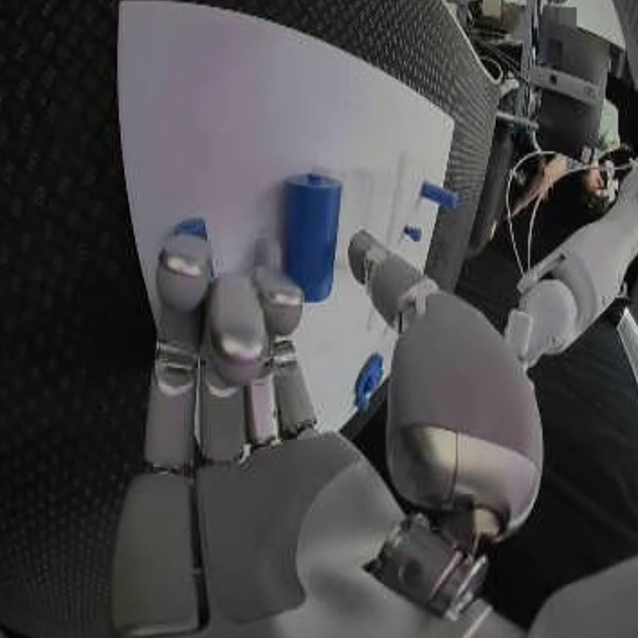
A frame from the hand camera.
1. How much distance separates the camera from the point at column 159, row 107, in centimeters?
7.2
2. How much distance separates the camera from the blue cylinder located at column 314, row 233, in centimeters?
12.7
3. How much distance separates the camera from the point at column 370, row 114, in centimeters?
15.8
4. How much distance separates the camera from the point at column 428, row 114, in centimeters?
21.6
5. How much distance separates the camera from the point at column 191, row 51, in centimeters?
7.0
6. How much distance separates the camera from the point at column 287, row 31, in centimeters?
9.2
